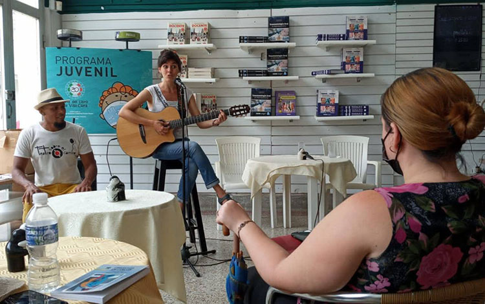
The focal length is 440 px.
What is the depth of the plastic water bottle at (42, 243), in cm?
122.4
